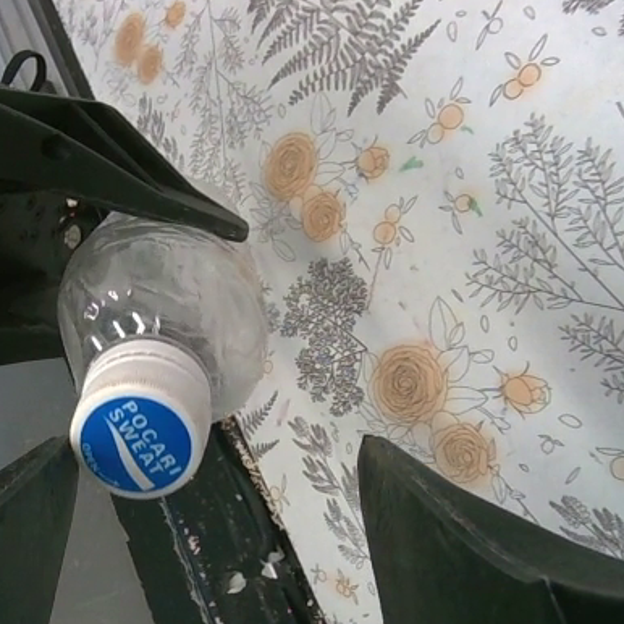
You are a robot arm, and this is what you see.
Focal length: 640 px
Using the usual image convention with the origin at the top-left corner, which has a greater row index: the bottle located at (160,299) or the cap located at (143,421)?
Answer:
The cap
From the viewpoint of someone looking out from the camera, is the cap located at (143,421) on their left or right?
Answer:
Left
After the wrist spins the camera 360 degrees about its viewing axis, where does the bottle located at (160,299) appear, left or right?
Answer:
Left
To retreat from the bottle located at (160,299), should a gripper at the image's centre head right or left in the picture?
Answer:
Right
